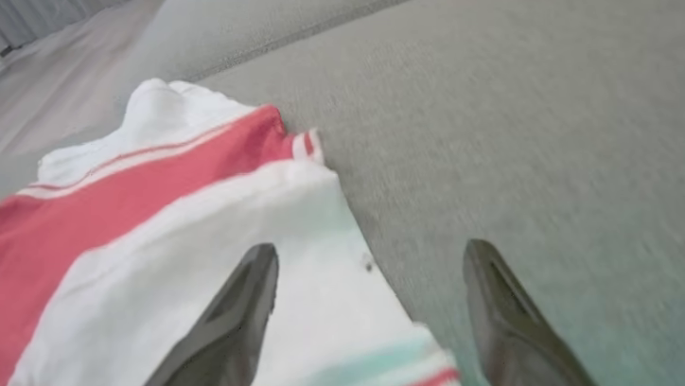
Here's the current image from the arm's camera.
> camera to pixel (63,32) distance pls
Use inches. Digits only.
132.2
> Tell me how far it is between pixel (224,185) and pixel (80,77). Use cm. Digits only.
235.4
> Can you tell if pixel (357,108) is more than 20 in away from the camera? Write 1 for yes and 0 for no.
0
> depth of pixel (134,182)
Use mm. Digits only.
241
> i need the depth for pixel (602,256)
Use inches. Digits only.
5.5
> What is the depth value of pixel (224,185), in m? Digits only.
0.192
